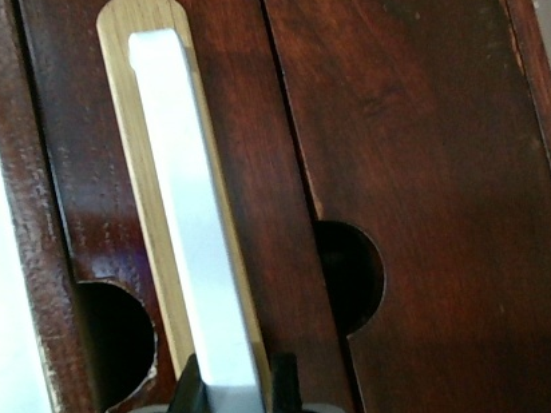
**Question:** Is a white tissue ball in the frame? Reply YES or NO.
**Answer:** NO.

**Question:** Distance of the spot at [158, 393] from the lens, in metres? Number only.
**Answer:** 0.171

**Question:** What distance is the spot at [548, 237] from the camera at, in metres? Number only.
**Answer:** 0.203

